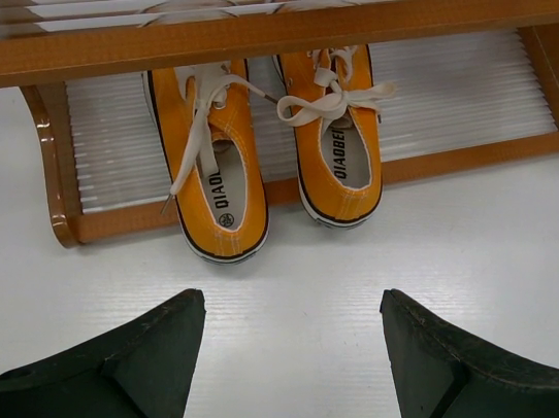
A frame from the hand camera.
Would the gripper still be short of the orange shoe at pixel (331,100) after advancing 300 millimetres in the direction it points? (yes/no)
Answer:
no
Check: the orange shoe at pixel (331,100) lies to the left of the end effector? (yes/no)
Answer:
no
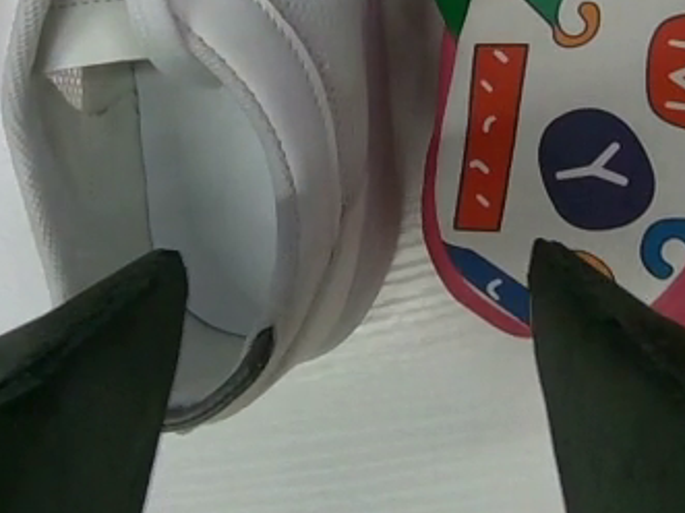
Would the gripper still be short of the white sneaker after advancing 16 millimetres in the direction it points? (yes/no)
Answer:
yes
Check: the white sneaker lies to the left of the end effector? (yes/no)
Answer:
yes
